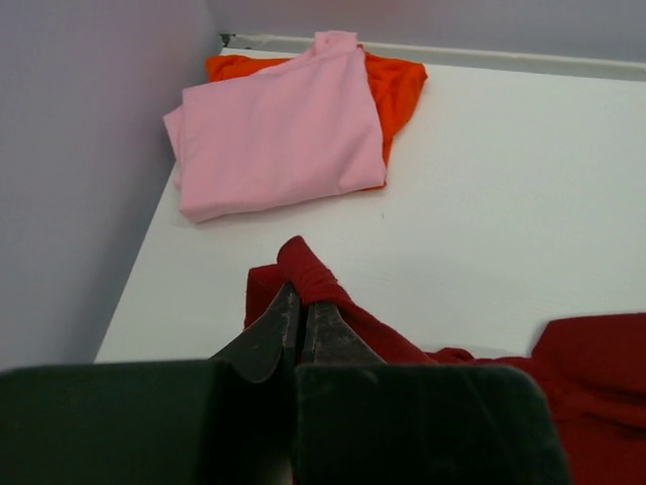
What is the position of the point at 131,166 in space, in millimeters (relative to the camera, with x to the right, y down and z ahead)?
(-239, -101, 484)

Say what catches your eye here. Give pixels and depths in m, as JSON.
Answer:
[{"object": "light pink t-shirt", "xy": [273, 130], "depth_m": 0.447}, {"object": "orange-red t-shirt", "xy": [398, 80], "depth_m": 0.498}]

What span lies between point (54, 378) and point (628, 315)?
46.3 cm

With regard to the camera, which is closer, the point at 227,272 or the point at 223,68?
the point at 227,272

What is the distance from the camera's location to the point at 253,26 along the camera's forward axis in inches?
23.73

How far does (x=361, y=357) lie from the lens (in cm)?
8.0

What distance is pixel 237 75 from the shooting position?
514 mm

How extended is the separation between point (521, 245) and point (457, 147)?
0.466ft

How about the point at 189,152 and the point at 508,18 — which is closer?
the point at 189,152

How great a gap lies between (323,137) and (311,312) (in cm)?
35.3

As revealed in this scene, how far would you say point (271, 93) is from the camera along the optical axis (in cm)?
46.5

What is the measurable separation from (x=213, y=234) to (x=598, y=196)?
17.41 inches

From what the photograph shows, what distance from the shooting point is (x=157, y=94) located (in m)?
0.510

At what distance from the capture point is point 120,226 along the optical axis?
0.482m

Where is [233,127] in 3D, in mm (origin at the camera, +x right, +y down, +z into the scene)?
(-107, -140, 459)

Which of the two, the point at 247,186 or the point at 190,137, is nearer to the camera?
the point at 247,186

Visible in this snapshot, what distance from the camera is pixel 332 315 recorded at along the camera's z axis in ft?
0.353

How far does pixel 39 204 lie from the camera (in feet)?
1.229
